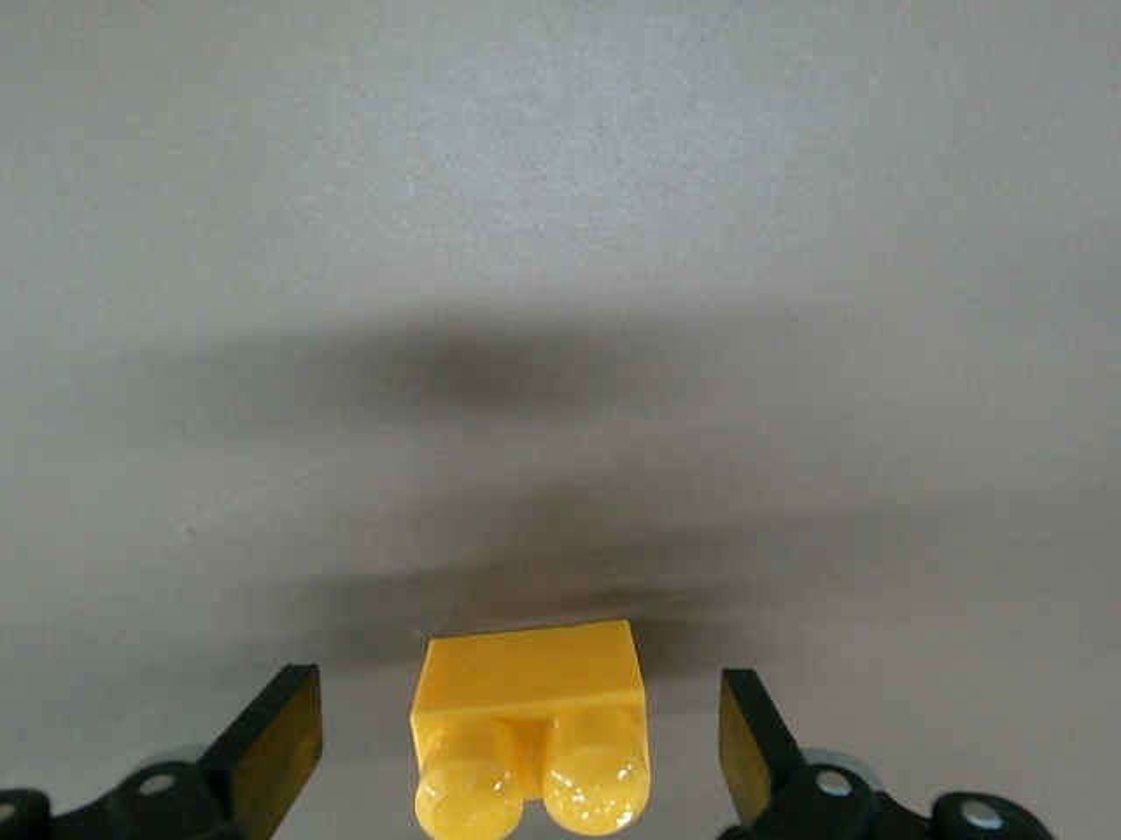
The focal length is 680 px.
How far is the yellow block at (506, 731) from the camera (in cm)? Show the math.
Physical size ≈ 6.0 cm
Endpoints: (412, 736), (647, 726)
Size in pixels = sqrt((647 - 412)^2 + (736 - 726)^2) = 235 px
Depth = focal length * physical size / size in pixels = 680 * 6.0 / 235 = 17.4 cm
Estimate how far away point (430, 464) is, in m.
0.196
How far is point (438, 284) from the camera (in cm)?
18.4
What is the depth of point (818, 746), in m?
0.227
